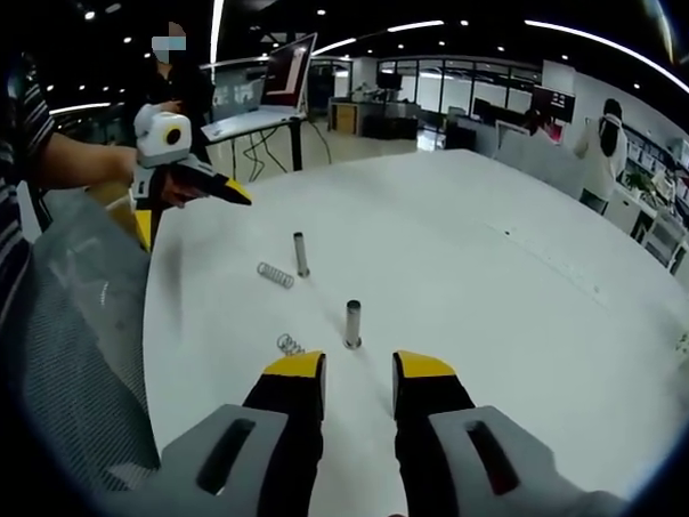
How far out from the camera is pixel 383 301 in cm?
26.5

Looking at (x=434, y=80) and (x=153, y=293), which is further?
(x=434, y=80)

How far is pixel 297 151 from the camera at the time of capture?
826 mm

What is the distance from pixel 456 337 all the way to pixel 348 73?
19.875ft

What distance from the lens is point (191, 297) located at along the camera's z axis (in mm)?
265

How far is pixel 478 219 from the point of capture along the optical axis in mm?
417

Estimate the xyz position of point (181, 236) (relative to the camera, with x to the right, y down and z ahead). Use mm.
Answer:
(-308, -39, 381)

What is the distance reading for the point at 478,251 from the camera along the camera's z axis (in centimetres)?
33.5

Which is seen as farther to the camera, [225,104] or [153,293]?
[225,104]

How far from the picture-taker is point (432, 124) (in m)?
4.315

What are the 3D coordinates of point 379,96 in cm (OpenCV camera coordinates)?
(71.8, -341.2, 423.7)

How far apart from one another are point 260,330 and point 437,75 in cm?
595.3

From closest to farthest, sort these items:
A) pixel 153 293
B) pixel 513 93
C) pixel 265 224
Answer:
pixel 153 293 → pixel 265 224 → pixel 513 93

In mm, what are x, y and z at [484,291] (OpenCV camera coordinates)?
(176, 43, 268)

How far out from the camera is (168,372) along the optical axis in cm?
17.9

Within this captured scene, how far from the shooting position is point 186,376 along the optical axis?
18.1 centimetres

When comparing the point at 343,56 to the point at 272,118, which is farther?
the point at 343,56

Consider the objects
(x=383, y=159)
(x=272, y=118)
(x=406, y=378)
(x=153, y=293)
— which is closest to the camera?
(x=406, y=378)

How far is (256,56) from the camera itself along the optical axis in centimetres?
356.7

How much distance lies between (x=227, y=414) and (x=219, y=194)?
0.995 feet

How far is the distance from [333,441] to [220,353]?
0.451ft

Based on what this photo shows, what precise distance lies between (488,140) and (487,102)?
1.041m

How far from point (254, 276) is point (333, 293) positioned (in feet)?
0.351
